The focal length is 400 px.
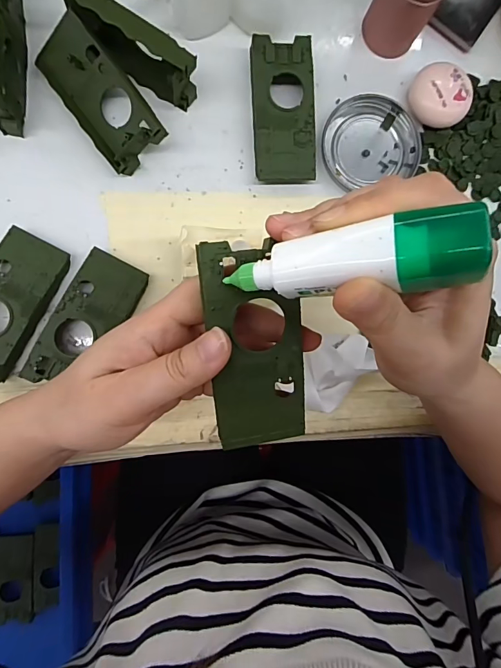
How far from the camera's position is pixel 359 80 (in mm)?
323

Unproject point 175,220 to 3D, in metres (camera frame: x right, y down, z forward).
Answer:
(-0.059, -0.089, 0.308)

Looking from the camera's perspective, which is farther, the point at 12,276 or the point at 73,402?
the point at 12,276

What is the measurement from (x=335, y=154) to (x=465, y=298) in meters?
0.20

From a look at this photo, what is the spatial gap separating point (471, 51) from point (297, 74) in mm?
157

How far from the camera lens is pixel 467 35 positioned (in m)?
0.32

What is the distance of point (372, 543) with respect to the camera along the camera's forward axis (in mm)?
477

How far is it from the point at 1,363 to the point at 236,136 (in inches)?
9.51

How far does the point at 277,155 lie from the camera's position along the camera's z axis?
11.86 inches

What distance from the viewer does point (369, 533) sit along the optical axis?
0.48 metres

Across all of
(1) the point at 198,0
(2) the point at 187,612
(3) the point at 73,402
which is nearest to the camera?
(3) the point at 73,402

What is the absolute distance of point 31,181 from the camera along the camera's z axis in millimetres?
297

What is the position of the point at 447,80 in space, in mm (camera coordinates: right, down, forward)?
(152, -195, 305)

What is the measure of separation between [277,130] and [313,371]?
0.605 ft

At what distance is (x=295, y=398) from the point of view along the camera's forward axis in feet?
0.68

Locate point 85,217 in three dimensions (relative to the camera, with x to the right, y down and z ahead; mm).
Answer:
(-125, -89, 300)

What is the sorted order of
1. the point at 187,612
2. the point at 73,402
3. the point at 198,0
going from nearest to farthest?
the point at 73,402, the point at 187,612, the point at 198,0

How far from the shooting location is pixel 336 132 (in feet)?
1.04

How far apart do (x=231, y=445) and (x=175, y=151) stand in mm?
229

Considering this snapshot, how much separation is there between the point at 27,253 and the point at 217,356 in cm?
19.2

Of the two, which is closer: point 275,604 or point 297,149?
point 275,604

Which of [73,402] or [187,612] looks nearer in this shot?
[73,402]

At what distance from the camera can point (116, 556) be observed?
52.5 centimetres
